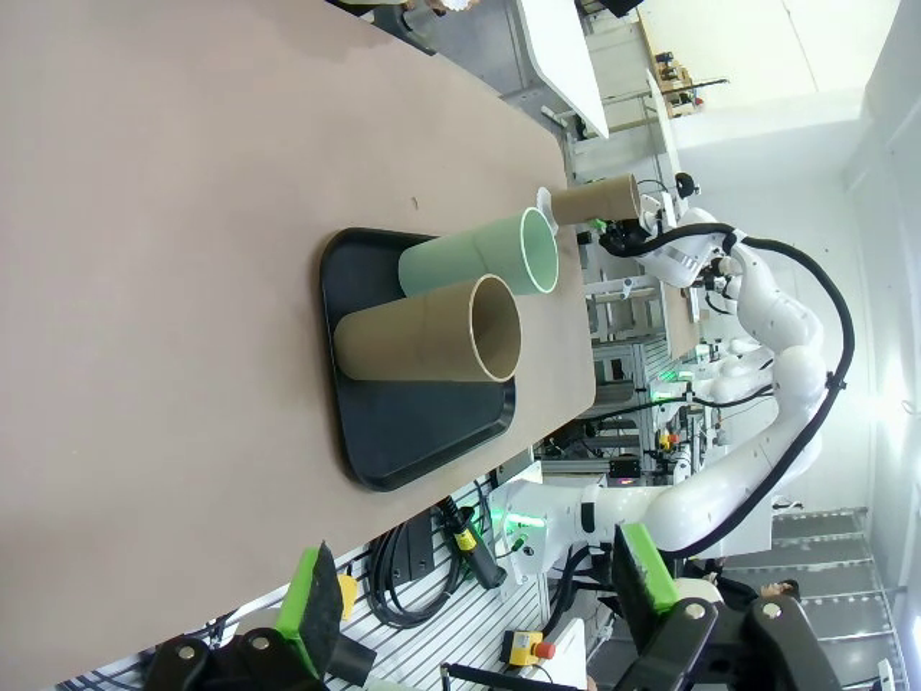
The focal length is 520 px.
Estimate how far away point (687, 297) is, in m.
2.623
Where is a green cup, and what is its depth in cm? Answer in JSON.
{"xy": [513, 248], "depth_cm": 47.7}
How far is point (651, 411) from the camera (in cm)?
225.6
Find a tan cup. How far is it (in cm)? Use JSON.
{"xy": [455, 331], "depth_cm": 38.7}
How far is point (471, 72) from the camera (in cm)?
273.4
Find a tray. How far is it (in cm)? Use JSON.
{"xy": [400, 428], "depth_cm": 54.8}
